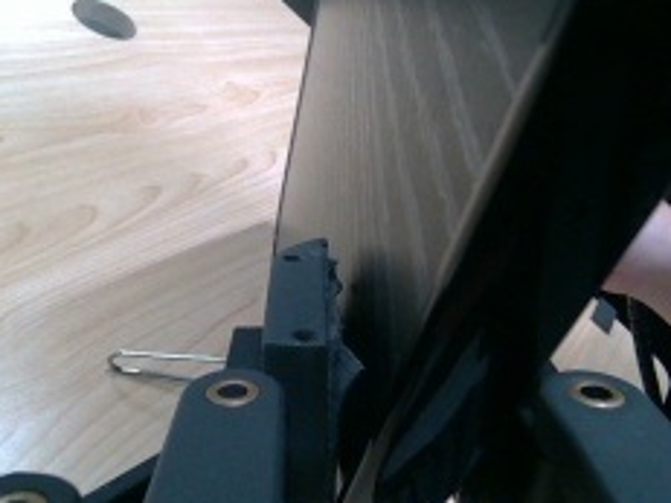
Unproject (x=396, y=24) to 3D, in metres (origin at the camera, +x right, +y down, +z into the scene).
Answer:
(0.010, -0.036, 0.105)

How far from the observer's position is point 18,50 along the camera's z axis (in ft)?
1.329

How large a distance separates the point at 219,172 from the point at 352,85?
274 millimetres

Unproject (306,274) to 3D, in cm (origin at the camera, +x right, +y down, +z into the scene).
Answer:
(-0.5, 0.4, 10.7)

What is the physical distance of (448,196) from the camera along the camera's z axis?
6.8 centimetres

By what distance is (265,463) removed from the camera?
64 millimetres

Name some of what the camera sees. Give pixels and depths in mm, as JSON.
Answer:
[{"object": "small metal clip", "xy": [158, 364], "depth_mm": 302}, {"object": "thin board", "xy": [422, 158], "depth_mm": 79}]

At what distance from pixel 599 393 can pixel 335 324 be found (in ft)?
0.131

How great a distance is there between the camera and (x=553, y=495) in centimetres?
7.6

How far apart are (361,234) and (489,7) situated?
53mm

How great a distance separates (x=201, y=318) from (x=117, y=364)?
2.27 inches

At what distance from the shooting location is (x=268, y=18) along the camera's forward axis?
2.084 feet

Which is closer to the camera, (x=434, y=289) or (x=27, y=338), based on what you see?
(x=434, y=289)

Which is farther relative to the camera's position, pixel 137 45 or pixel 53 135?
pixel 137 45

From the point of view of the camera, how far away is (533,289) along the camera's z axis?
0.217 feet

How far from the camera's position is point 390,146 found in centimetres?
9.6

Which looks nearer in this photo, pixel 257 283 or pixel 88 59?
pixel 257 283

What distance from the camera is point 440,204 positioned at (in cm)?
7.0
